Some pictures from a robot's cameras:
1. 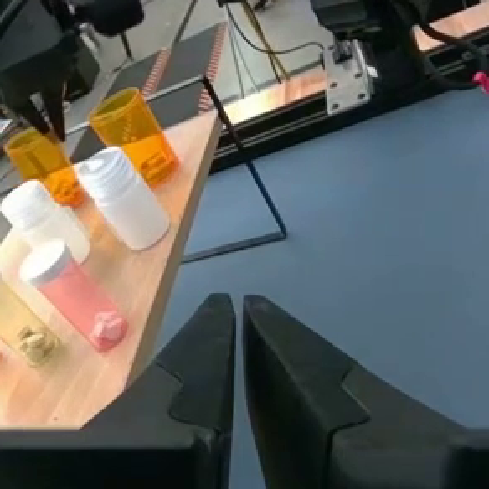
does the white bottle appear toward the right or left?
left
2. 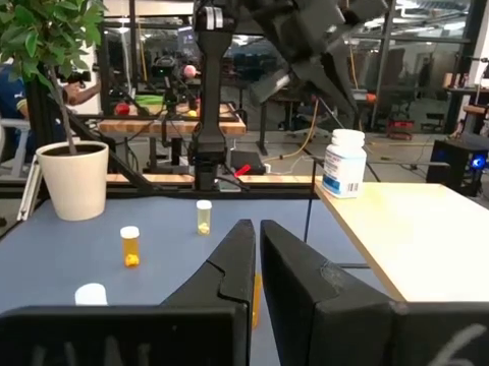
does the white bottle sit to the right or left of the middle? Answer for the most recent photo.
right
